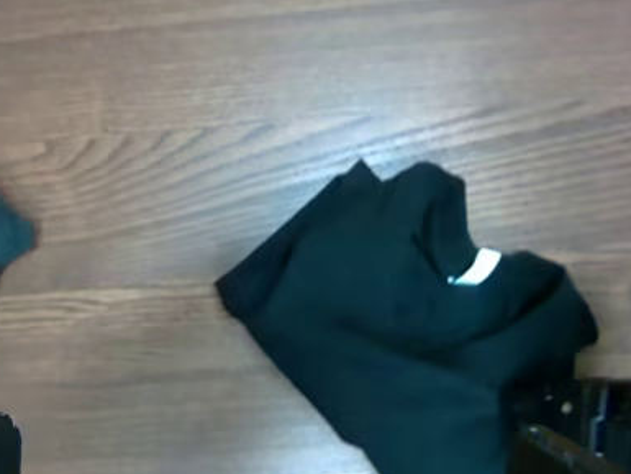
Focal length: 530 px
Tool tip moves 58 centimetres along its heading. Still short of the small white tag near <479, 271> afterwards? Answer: nope
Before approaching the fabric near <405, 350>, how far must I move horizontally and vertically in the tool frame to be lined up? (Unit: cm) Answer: right 10.2; down 16.4
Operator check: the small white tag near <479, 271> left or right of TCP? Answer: right
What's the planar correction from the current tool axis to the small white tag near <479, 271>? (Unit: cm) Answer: right 15.8; down 11.2
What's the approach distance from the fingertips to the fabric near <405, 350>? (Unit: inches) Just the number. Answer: 9.9
